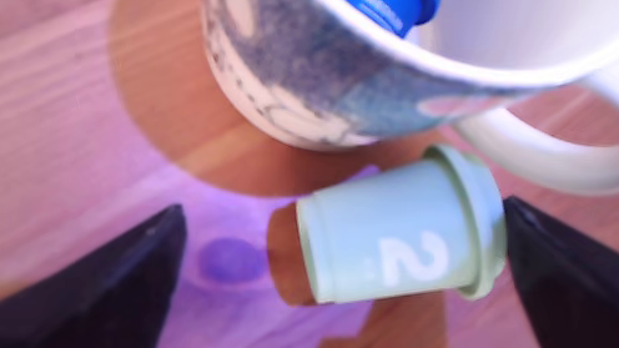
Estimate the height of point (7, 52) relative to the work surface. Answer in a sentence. Measured up from the work surface, point (7, 52) is at 0.000m.
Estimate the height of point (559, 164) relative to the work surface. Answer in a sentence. Relative to the work surface, the height of point (559, 164) is 0.035m.
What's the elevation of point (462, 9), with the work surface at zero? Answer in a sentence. Relative to the work surface, the height of point (462, 9) is 0.022m.
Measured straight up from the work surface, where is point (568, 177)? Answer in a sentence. Measured up from the work surface, point (568, 177) is at 0.037m.
